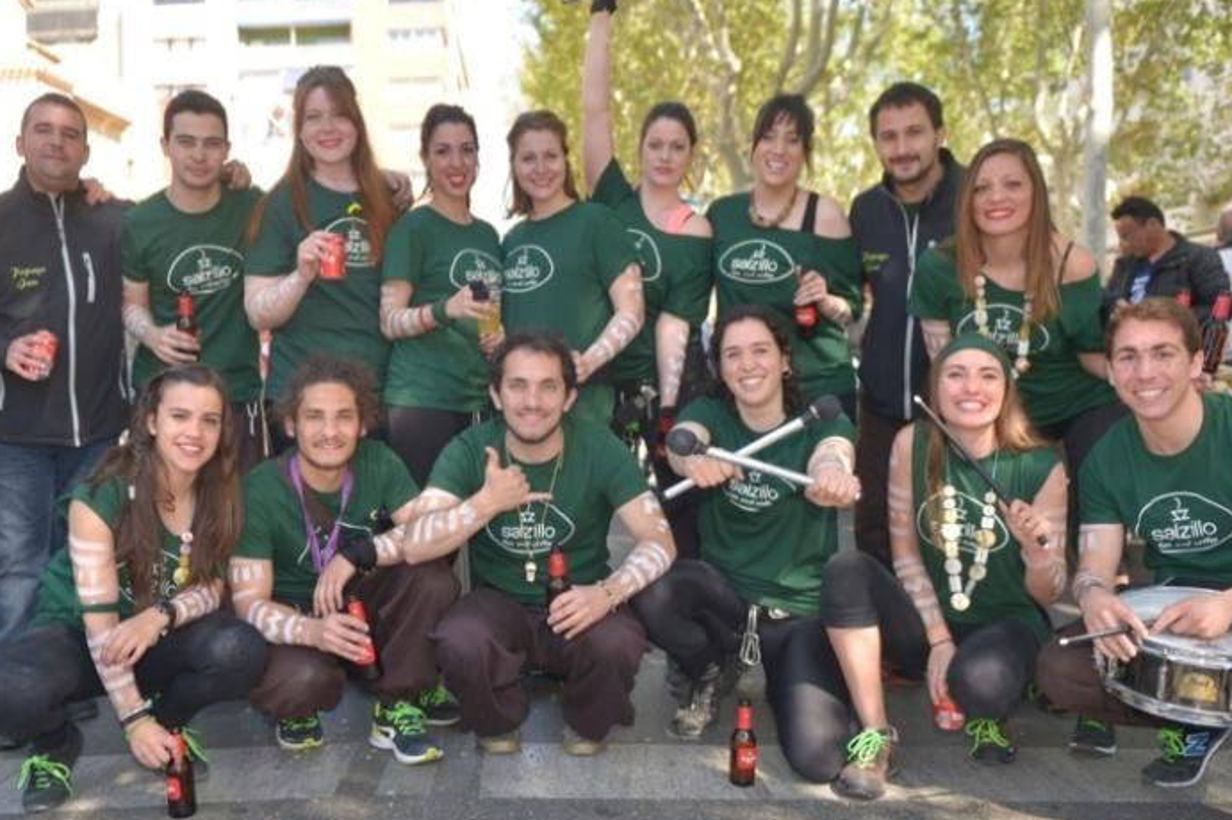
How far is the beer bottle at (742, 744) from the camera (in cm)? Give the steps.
Edge pixels: (747, 701), (742, 788)
Real size ≈ 29.0 cm
Size in pixels = sqrt((747 - 742)^2 + (788 - 701)^2) = 87 px
Focal length ≈ 1200 px
Distance from the camera = focal length * real size / size in pixels = 1200 * 29.0 / 87 = 400.0 cm
